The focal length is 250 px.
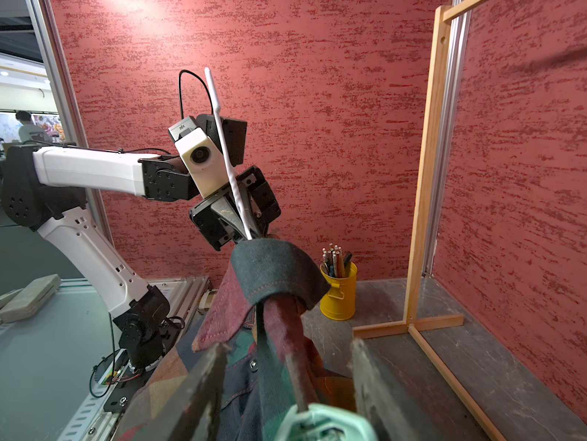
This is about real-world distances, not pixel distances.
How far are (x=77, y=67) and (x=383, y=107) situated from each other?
815 millimetres

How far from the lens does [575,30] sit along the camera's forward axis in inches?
15.82

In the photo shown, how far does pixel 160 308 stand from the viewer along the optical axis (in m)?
0.493

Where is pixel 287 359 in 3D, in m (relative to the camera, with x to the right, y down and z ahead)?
(-0.003, 0.065, 0.126)

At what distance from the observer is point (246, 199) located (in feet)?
0.903

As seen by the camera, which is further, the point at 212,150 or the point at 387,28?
the point at 387,28

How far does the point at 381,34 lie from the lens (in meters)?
0.636

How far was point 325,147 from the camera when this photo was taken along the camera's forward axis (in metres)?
0.714

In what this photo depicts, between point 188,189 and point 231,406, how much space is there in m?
0.256

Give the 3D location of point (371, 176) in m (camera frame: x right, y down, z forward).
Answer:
(0.234, -0.124, 0.751)

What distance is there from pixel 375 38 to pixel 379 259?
60.2 centimetres

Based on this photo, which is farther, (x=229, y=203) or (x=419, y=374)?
(x=419, y=374)

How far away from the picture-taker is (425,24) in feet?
2.088

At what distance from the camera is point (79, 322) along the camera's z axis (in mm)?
636

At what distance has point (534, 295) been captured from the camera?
49.9cm

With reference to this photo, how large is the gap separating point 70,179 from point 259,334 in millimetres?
416

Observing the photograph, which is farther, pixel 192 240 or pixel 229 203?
pixel 192 240

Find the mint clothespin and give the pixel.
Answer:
(324,423)
